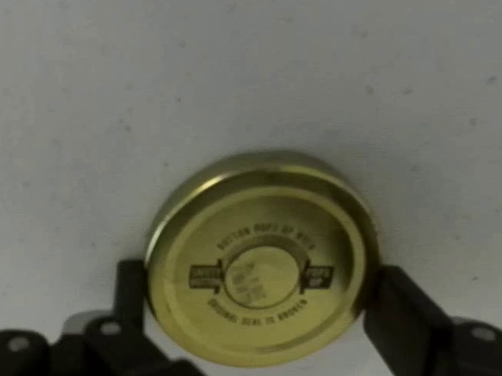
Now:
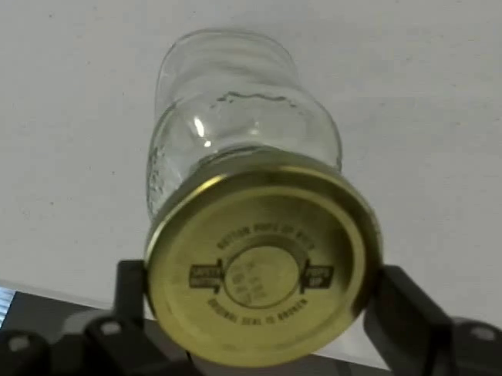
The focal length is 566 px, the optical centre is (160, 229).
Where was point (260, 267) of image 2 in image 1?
moved
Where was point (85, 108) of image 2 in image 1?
out of view
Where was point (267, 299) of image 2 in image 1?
moved
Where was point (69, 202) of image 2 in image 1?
out of view
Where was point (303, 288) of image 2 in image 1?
moved
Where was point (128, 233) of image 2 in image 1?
out of view
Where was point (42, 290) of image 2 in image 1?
out of view
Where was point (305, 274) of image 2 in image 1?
moved
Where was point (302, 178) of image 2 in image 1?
moved
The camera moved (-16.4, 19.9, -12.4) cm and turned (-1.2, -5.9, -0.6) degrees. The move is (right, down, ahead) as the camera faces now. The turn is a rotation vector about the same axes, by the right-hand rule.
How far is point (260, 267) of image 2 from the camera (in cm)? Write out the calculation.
In image 1: it moved, so can't triangulate
Depth by eye ~ 15.9 cm
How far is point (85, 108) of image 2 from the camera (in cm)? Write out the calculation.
In image 1: out of view, so can't triangulate
Depth by eye ~ 36.6 cm
